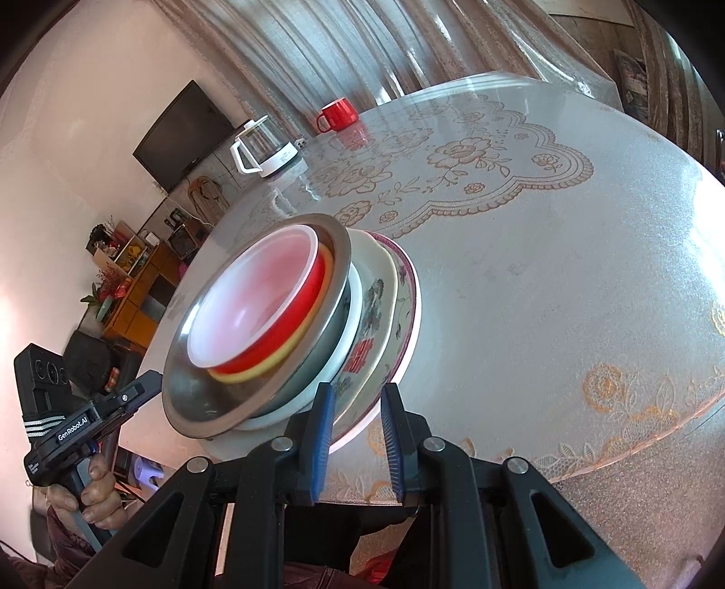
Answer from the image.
(1) What's the depth to the surface at (331, 288) in m? Digits only.
Solution: 0.130
(2) How far does the camera sit from the surface at (183, 253) in m? Digits only.
Solution: 2.485
(3) Judging from the image, how far is the surface at (245, 262) from the surface at (388, 545) in m? Digits only.
Solution: 0.912
(4) Estimate how far from the lens the surface at (245, 262) is. (in m) Digits only.
Solution: 0.200
(5) The surface at (285, 465): less than 0.1 meters from camera? (Y/N)
Solution: Y
(6) Say whether the surface at (565, 196) is located less than 0.08 meters from the camera that shot this. (Y/N)
Solution: N
(7) In this picture, how far from the camera is the surface at (388, 545) in m? Digits only.
Solution: 0.657
(8) Camera distance of the surface at (508, 310) in m? Digits only.
Solution: 0.154
